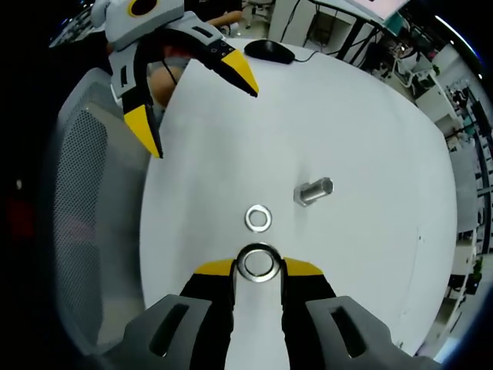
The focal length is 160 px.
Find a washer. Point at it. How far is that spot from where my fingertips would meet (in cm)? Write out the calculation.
Where the fingertips would meet: at (257, 263), depth ≈ 12.5 cm
Washer: at (256, 208), depth ≈ 21.2 cm
Ahead = object depth − fingertip depth = 21.2 − 12.5 = 8.7 cm
Right of the fingertips ≈ 0.1 cm
Down from the fingertips ≈ -3.6 cm
Distance = √(ahead² + right² + down²) = √(8.7² + 0.1² + (-3.6)²) = 9.4 cm
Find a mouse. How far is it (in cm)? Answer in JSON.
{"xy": [269, 50], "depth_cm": 25.4}
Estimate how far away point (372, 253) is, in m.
0.214
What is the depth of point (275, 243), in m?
0.207
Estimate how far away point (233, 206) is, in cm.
21.2
